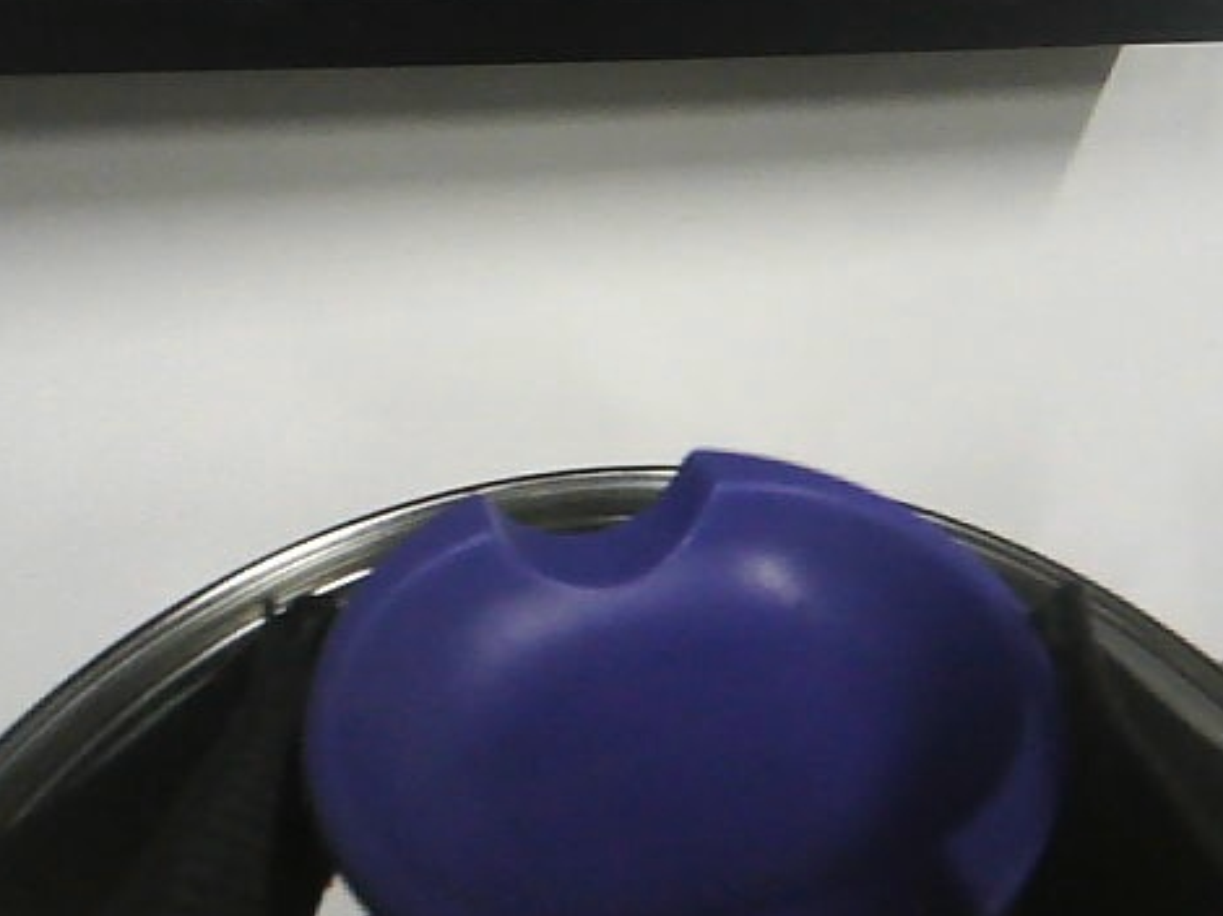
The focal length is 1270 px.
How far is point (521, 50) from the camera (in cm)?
31.4
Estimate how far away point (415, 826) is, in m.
0.082
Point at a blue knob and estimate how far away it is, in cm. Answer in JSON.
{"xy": [719, 750], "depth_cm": 9.0}
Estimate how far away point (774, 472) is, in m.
0.104
